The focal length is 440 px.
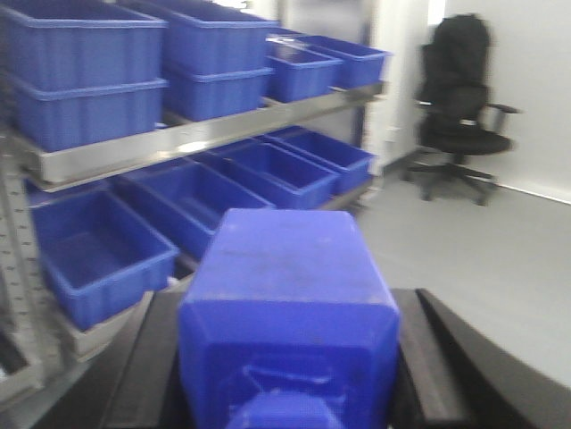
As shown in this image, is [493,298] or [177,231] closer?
[177,231]

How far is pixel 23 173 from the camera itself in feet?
3.627

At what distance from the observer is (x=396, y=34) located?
8.278ft

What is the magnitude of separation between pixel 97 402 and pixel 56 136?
3.765 feet

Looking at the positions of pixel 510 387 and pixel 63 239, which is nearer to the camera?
pixel 510 387

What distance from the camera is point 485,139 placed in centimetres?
272.9

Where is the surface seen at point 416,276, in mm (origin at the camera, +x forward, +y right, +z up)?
(2006, 600, -352)

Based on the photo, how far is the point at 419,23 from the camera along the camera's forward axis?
282.6 cm

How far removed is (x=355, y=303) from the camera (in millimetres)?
79

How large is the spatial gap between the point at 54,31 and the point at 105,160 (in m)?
0.343

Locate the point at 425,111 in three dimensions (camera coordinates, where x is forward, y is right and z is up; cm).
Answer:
(290.9, 92.8, 57.7)

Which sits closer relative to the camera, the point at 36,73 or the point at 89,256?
the point at 36,73

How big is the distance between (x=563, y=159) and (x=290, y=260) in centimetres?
323.8

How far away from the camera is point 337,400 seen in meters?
0.078

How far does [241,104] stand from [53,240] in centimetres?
78.0

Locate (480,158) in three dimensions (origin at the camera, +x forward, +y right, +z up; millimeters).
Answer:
(3105, 1376, 283)

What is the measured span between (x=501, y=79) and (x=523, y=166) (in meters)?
0.594

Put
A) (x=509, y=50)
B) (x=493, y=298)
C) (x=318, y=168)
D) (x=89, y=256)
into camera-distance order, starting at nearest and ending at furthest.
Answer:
(x=89, y=256), (x=493, y=298), (x=318, y=168), (x=509, y=50)

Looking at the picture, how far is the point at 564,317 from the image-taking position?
1743mm

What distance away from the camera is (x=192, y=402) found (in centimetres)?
7.9

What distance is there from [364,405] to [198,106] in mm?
1379

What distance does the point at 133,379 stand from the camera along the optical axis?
78mm

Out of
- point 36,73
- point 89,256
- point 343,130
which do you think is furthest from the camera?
point 343,130
